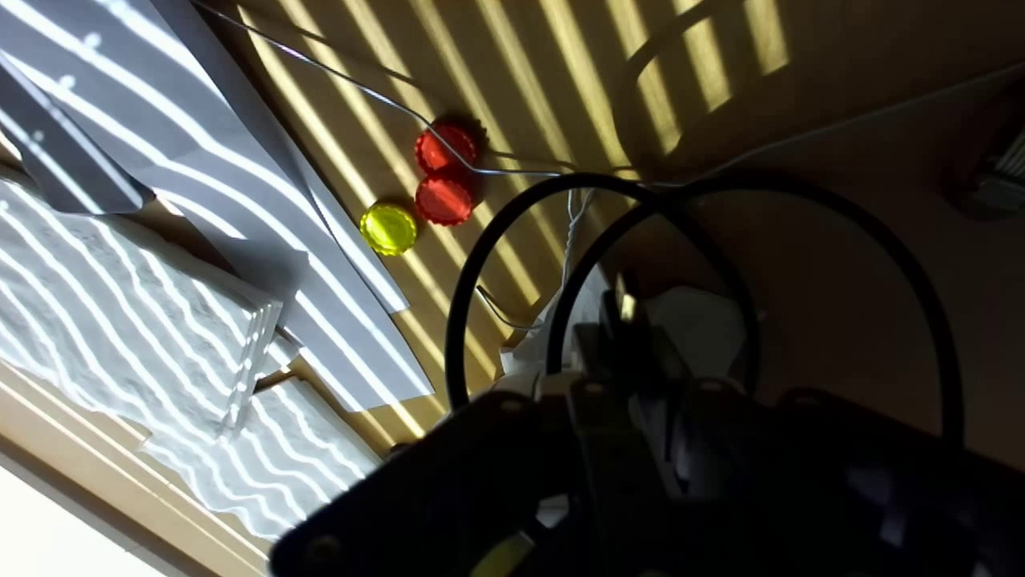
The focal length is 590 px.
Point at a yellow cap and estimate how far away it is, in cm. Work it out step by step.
Location: (388, 228)
Opposite edges: (369, 208), (408, 248)
Size in pixels = √((408 - 369)² + (248 - 208)²) = 56 px
Real size ≈ 3.1 cm
Distance = focal length · real size / size in pixels = 590 · 3.1 / 56 = 32.7 cm
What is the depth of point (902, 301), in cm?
34.9
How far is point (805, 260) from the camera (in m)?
0.336
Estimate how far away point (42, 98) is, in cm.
28.1
